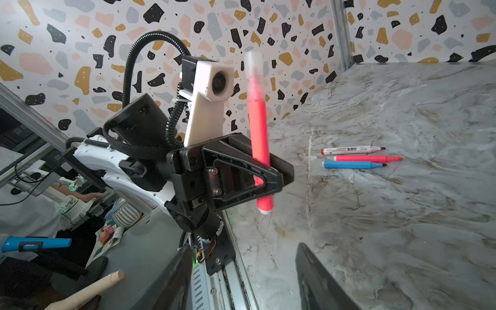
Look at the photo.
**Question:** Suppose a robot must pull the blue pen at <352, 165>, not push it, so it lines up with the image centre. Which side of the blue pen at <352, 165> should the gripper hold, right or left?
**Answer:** left

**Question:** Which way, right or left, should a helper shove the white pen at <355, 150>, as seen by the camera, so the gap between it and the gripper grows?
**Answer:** right

